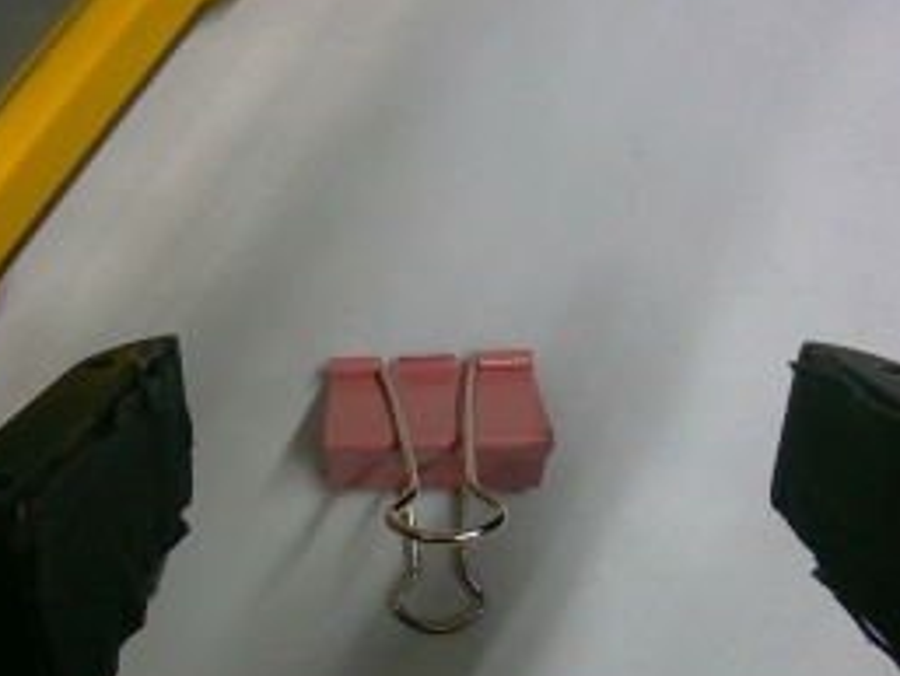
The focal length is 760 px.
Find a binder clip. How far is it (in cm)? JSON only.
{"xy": [435, 418], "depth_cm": 14.1}
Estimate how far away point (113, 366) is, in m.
0.09
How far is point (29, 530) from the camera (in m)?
0.06
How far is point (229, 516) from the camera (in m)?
0.15
